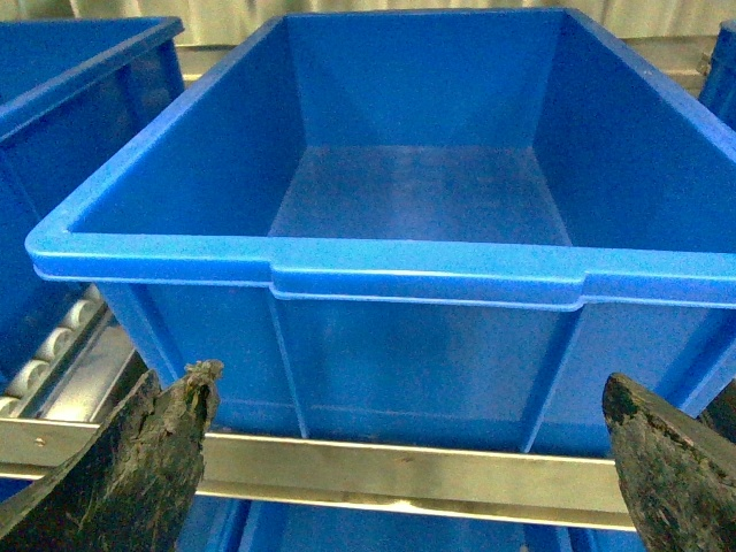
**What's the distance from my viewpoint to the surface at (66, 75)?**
0.392 m

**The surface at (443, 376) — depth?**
0.230 m

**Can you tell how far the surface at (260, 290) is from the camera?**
0.196 m

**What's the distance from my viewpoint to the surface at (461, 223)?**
0.498 m

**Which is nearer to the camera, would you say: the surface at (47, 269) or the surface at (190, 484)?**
The surface at (190, 484)

